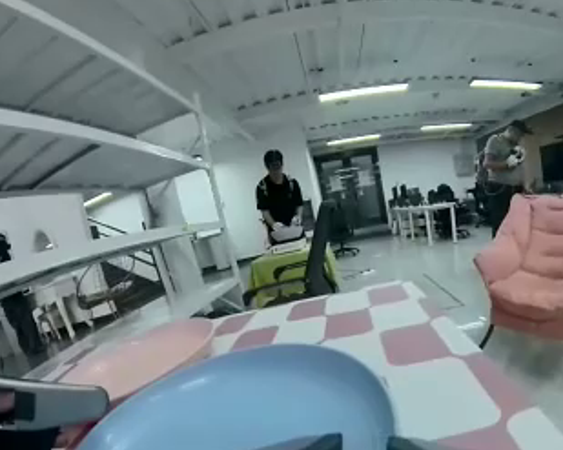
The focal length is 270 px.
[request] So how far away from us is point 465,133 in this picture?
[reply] 17 feet
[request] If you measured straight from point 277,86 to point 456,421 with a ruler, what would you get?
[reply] 15 feet
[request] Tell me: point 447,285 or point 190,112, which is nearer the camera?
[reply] point 190,112
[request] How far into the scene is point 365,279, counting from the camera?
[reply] 11 feet
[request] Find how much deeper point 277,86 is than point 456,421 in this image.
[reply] 13 feet
